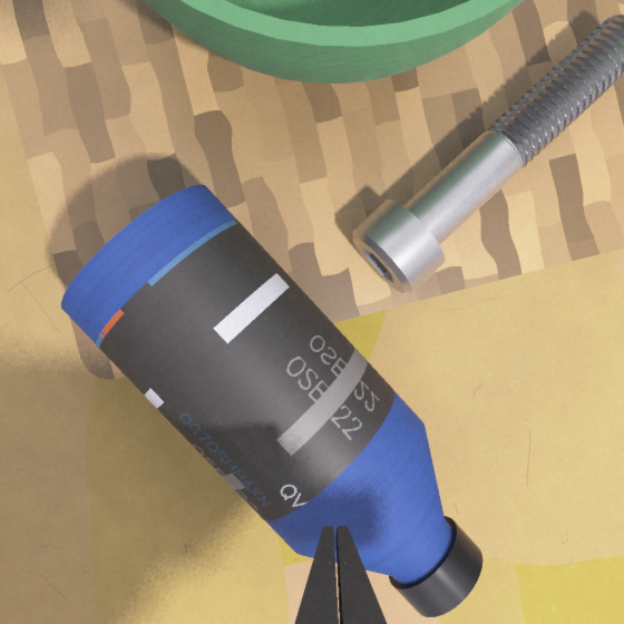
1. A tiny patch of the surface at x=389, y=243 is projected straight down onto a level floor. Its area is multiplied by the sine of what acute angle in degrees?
74 deg.
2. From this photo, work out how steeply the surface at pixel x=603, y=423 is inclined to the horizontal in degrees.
0 deg.
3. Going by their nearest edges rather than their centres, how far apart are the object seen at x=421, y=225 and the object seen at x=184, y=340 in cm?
2.7 cm.
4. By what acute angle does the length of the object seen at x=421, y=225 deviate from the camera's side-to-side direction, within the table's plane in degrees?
43 deg.
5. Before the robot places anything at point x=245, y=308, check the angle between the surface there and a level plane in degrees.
26 deg.
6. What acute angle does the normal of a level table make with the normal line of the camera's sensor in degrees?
4 deg.
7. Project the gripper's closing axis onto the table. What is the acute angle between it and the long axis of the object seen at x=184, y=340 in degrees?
47 deg.
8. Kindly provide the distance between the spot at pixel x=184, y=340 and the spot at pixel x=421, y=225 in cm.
8.7 cm.
